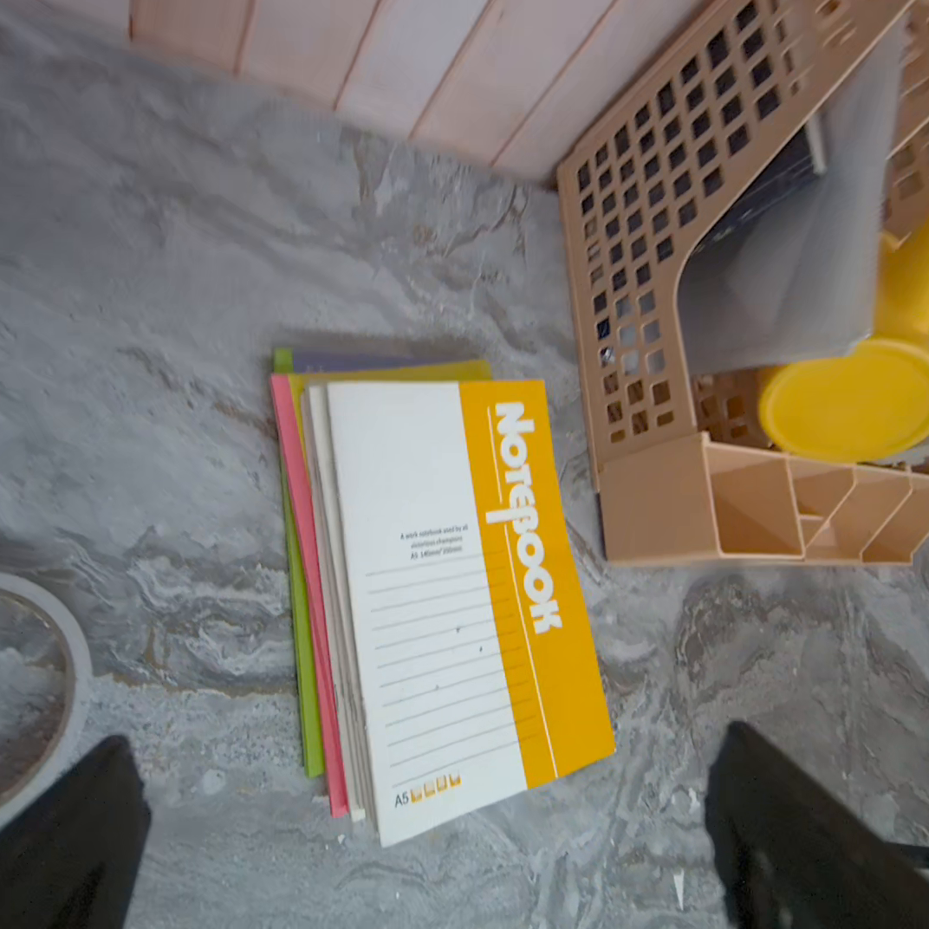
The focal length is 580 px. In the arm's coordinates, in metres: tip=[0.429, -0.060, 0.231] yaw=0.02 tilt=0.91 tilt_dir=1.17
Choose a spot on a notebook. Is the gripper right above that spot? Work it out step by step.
Notebook: pixel (472, 710)
Where the gripper would land: (214, 679)
Error right in the image ≈ 0.121 m
Error up in the image ≈ -0.015 m
Image right, in the arm's axes = (cos(yaw), sin(yaw)) = (cos(0.02), sin(0.02)) = (1.000, 0.020)
Image up, in the arm's axes = (-sin(yaw), cos(yaw)) = (-0.020, 1.000)
Move = error right × image right + error up × image up = 0.121 × (1.000, 0.020) + (-0.015) × (-0.020, 1.000) = (0.121, -0.013) m
New position = tip + move = (0.429, -0.060) + (0.121, -0.013) = (0.550, -0.073) m
Length of the move = √(0.121² + (-0.013)²) = 0.122 m
Lined up (within 0.02 m)? 0.122 ≥ 0.02, so no
